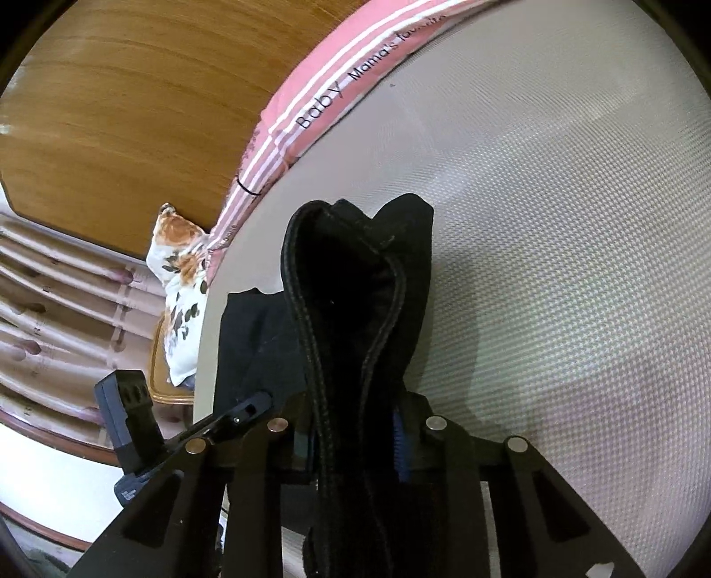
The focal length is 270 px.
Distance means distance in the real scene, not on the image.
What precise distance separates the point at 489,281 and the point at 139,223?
3.789 ft

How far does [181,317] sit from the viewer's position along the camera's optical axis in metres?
0.835

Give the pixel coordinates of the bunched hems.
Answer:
(356, 285)

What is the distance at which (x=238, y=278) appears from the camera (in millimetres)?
524

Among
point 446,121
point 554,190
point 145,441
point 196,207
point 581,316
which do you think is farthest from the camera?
point 196,207

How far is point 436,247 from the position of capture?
18.2 cm

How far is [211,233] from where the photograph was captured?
668mm

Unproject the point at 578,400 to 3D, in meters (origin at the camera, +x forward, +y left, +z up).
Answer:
(0.090, -0.105, -0.046)

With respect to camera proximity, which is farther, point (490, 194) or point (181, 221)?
point (181, 221)

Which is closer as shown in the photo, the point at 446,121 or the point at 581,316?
the point at 581,316

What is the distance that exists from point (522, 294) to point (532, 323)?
0.018 meters

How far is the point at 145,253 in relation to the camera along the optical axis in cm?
97.0

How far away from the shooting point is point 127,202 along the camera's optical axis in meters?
0.687

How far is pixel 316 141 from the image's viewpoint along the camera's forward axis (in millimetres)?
423

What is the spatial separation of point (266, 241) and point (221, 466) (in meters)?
0.431

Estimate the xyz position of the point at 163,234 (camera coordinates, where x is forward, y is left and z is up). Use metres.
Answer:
(0.773, 0.663, 0.231)

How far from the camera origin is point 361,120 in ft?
1.073

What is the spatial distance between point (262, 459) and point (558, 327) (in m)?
0.137
